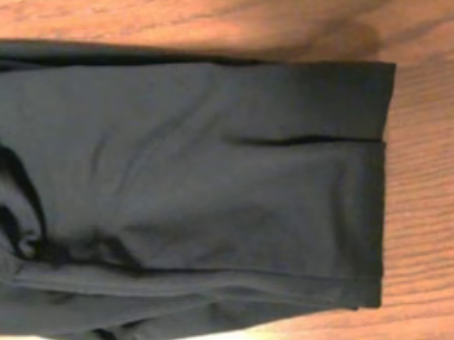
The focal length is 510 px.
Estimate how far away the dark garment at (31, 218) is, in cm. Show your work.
True size ≈ 18.3 cm
Endpoints: (24, 332), (44, 44)
Apparent size = sqrt((44 - 24)^2 + (332 - 44)^2) = 289 px
Depth = focal length * true size / apparent size = 510 * 18.3 / 289 = 32.3 cm
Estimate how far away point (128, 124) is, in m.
0.31
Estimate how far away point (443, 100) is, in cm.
29.3
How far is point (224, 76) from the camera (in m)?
0.30
